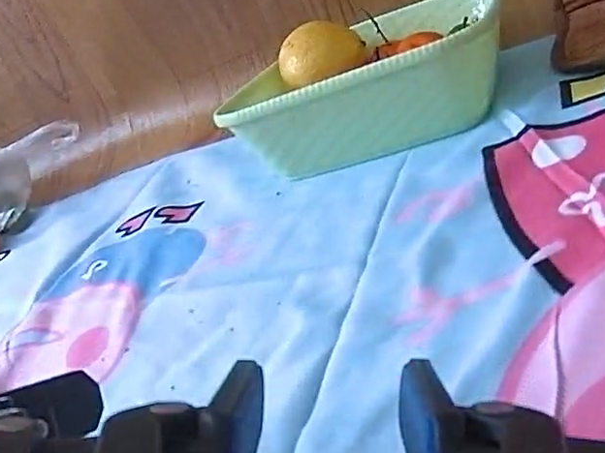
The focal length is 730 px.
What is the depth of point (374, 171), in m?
0.387
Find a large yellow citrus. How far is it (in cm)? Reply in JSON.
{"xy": [321, 50], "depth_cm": 48.0}
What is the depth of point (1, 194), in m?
0.629
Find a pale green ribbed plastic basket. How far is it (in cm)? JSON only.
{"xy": [423, 94], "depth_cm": 37.2}
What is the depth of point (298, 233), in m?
0.361
